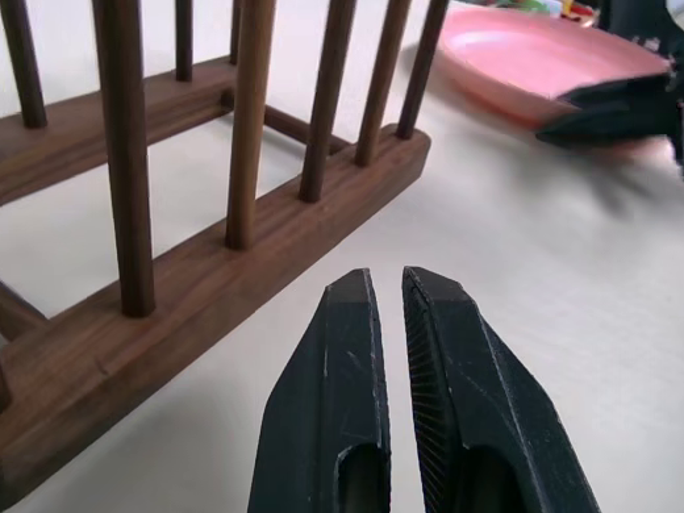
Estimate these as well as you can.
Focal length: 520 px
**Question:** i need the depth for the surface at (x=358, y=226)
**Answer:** 20.7 centimeters

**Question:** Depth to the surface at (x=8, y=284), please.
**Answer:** 15.7 centimeters

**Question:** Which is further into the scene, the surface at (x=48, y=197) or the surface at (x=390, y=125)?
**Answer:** the surface at (x=390, y=125)

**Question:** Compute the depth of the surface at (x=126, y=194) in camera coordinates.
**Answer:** 11.3 centimeters

